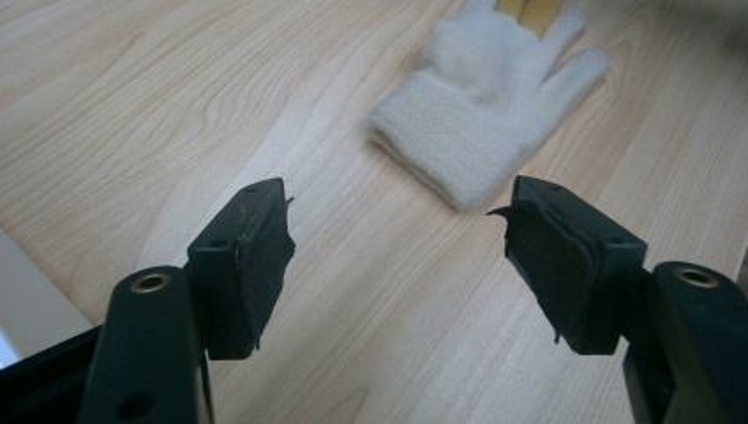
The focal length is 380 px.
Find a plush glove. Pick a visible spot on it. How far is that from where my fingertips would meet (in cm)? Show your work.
Where the fingertips would meet: at (391, 195), depth ≈ 10.8 cm
Plush glove: at (478, 108), depth ≈ 21.4 cm
Forward = object depth − fingertip depth = 21.4 − 10.8 = 10.6 cm
Right of the fingertips ≈ 5.4 cm
Down from the fingertips ≈ -5.3 cm
Straight-line distance = √(forward² + right² + down²) = √(10.6² + 5.4² + (-5.3)²) = 13.0 cm
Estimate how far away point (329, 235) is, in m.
0.192
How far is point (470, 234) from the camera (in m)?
0.201
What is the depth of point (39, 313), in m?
0.156
